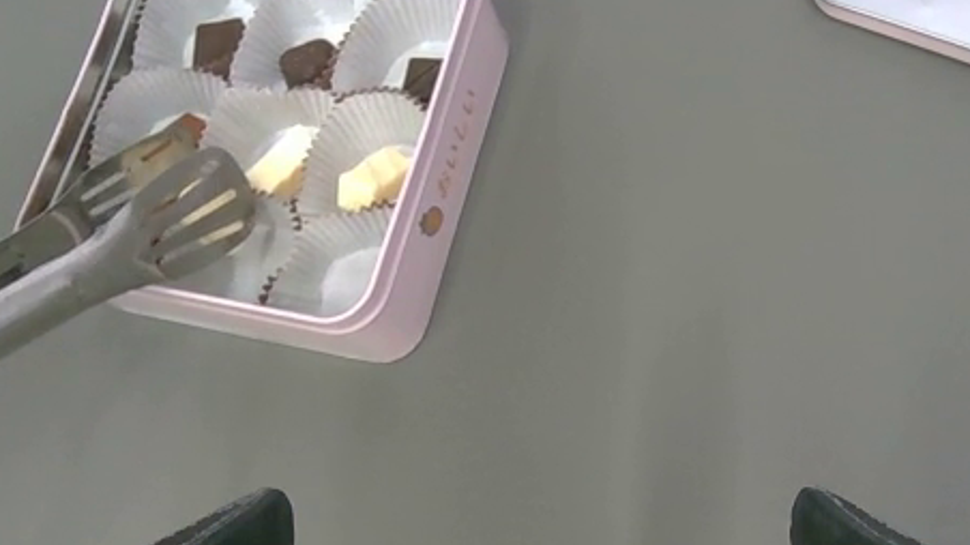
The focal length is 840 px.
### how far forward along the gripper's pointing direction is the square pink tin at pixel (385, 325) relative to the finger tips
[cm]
16.3 cm

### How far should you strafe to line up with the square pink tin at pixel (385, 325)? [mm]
left: 68 mm

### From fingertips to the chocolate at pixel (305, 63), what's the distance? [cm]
33.5 cm

